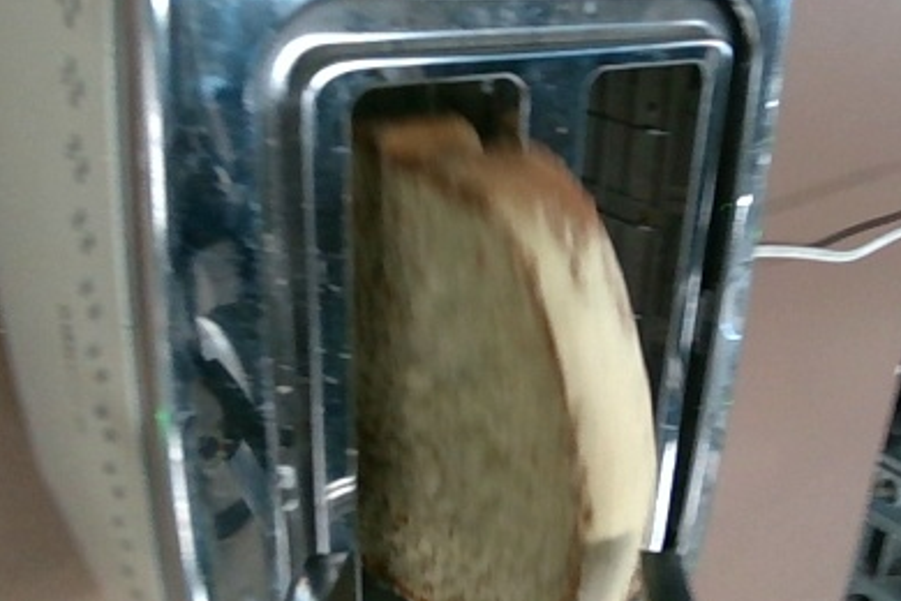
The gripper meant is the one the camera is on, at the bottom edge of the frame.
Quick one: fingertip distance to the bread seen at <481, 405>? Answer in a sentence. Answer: The distance separating the bread seen at <481, 405> from the fingertips is 0.035 m.
